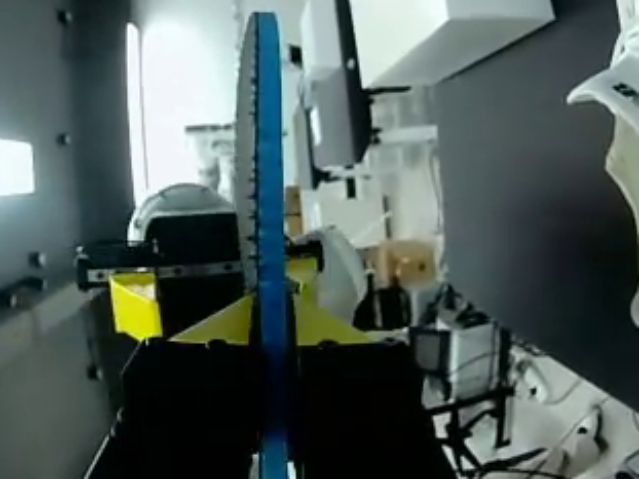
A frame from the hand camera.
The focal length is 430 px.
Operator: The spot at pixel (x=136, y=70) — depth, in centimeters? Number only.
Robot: 421.6
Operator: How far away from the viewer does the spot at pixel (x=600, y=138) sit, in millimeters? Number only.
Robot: 363
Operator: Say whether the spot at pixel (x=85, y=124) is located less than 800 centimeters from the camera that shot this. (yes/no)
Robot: yes
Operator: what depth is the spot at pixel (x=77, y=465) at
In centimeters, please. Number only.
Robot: 361.4
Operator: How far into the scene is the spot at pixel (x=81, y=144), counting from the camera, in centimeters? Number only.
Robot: 416.6
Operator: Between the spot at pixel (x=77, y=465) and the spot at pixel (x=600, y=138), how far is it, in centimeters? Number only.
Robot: 495.0
